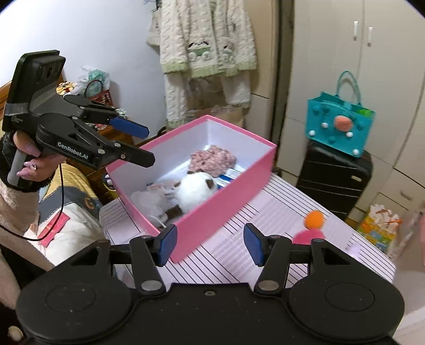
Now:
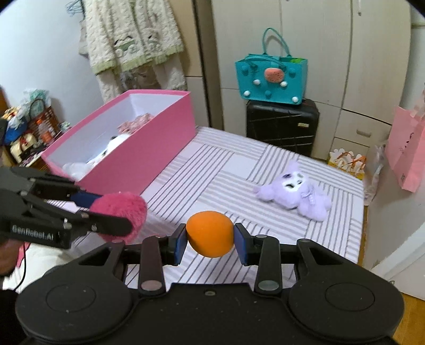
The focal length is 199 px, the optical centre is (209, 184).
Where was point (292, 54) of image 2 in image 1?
[362, 103]
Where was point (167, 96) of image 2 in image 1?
[250, 139]
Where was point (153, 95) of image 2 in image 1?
[234, 132]
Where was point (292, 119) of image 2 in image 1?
[347, 171]
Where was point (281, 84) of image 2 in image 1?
[347, 134]
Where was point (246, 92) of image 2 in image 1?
[312, 132]
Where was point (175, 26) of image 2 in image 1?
[252, 41]
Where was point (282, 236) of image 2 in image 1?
hidden
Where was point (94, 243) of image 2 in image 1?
hidden
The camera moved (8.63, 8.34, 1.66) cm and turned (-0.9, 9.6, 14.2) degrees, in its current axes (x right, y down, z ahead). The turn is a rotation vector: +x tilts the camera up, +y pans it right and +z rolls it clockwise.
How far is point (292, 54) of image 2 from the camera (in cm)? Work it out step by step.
Same point in image 1: (362, 103)
Lens distortion: too large to triangulate
Depth ≈ 76.0 cm
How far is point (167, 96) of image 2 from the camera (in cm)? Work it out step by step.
Same point in image 1: (250, 139)
Lens distortion: too large to triangulate
Depth ≈ 41.5 cm
